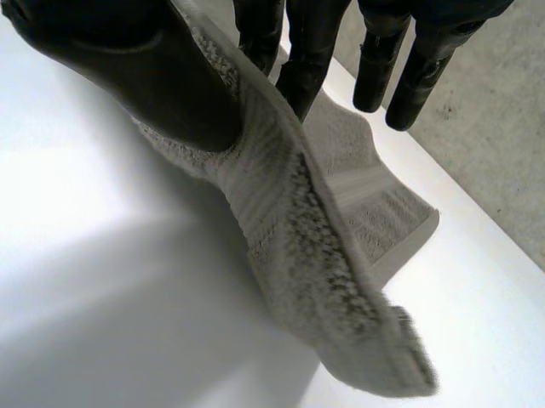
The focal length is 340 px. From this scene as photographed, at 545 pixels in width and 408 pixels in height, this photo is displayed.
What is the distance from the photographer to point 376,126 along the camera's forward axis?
574mm

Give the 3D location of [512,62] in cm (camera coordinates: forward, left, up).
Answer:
(52.7, -38.5, 22.1)

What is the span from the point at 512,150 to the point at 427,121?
144 mm

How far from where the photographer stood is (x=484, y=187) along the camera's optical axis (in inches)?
22.97

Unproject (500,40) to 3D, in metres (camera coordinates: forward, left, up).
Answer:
(0.530, -0.368, 0.257)

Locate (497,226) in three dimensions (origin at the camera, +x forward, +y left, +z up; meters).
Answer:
(0.580, -0.398, -0.044)

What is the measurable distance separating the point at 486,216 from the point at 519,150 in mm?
120

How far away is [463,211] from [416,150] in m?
0.136

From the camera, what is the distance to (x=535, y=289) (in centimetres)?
48.4

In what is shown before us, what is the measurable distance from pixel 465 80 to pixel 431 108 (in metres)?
0.068

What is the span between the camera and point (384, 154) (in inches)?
20.07

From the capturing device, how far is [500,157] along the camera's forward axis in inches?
22.09

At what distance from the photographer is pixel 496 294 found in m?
0.406

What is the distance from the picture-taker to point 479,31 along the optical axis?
1.784 feet

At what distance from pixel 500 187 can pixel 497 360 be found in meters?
0.357

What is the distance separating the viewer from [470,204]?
1.873 feet

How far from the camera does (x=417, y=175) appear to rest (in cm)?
52.8

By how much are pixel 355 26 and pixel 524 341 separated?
0.597 metres
